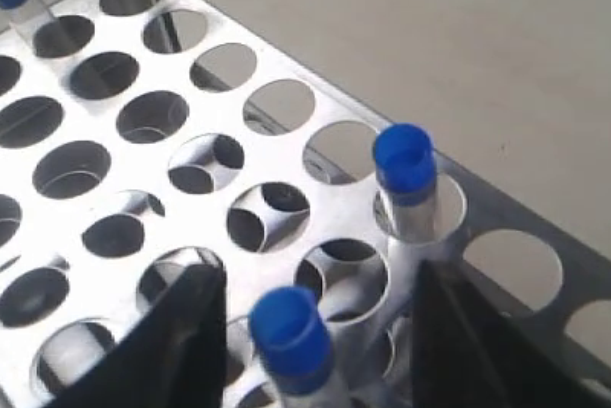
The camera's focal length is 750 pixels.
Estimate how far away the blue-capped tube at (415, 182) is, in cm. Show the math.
Physical size ≈ 1.1 cm
Opposite edges: (383, 188), (435, 179)
Size in the image = √((435 - 383)² + (188 - 179)²) = 53 px
Distance from the camera = focal length × physical size / size in the image = 750 × 1.1 / 53 = 15.6 cm
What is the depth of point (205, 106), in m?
0.215
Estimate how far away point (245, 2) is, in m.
0.386
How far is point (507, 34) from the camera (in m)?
0.345
